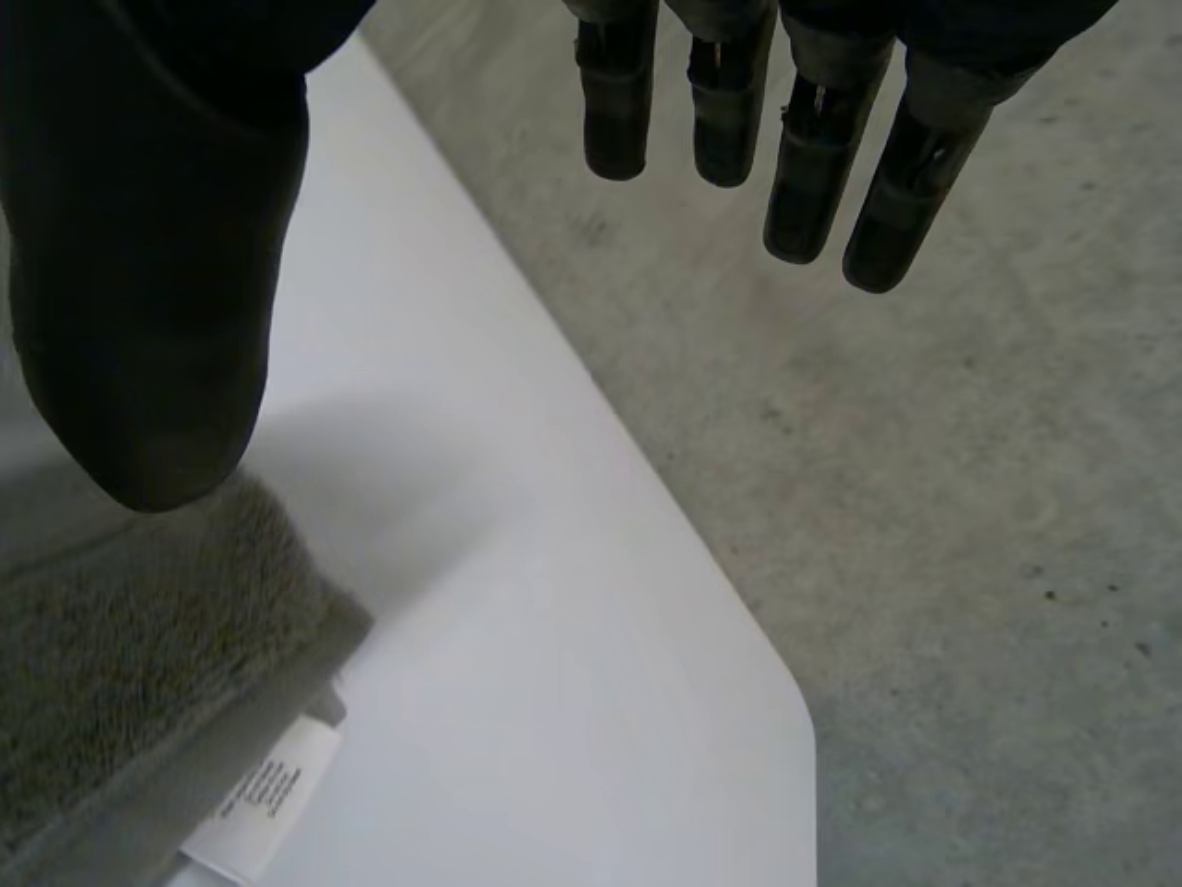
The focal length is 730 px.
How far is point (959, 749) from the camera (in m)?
0.606
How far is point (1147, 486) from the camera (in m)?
0.518
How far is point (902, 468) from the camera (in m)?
0.564
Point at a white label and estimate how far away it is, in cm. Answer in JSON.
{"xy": [235, 841], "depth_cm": 19.3}
